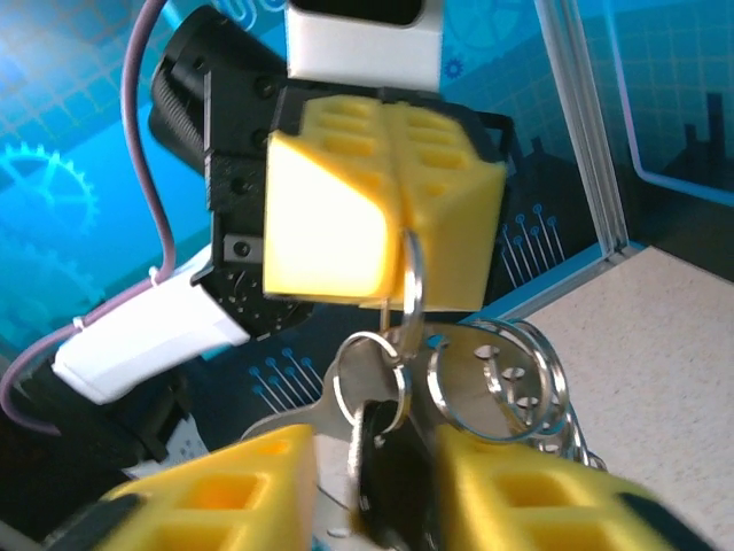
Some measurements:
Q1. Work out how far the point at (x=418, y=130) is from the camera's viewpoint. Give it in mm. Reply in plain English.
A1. Looks like 110 millimetres.

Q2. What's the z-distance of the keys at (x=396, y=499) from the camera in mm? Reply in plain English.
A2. Roughly 86 millimetres from the viewpoint.

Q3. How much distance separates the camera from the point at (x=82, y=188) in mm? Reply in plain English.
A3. Around 653 millimetres.

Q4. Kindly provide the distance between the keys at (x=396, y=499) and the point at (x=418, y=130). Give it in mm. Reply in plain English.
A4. My estimate is 83 millimetres.

